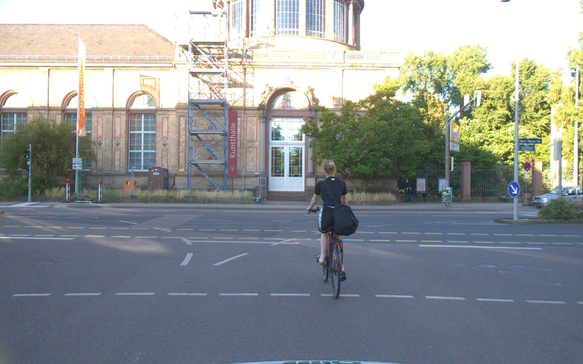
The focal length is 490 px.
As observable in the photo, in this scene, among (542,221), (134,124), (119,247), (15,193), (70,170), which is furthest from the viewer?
(134,124)

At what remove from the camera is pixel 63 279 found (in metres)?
7.75

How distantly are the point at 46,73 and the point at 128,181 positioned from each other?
1018 cm

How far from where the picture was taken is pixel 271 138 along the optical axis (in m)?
36.5

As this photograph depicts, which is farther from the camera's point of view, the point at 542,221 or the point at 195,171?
the point at 195,171

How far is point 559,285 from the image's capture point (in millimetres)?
7795

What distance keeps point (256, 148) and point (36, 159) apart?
15.2m

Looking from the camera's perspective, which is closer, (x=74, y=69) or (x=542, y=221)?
(x=542, y=221)

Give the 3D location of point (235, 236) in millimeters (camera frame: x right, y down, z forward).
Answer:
(-1682, 1515, 13516)

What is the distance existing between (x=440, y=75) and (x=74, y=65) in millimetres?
51130

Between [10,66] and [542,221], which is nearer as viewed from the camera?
[542,221]

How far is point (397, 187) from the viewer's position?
118 feet

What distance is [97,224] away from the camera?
55.5 feet

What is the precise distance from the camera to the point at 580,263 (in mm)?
9973

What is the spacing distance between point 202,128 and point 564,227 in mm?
25504

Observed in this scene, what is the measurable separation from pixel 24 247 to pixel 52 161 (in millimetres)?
24015

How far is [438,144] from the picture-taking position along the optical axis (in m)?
40.9

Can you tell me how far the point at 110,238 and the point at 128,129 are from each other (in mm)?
25971

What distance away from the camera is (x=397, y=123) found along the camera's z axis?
3157 cm

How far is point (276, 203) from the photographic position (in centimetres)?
3165

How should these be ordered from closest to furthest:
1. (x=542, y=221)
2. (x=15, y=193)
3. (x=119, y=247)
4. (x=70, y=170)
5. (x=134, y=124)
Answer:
1. (x=119, y=247)
2. (x=542, y=221)
3. (x=15, y=193)
4. (x=70, y=170)
5. (x=134, y=124)

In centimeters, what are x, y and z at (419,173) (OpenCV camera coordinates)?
(965, -38, 3829)

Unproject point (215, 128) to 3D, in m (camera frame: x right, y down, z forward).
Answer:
(-5.86, -3.47, 35.49)
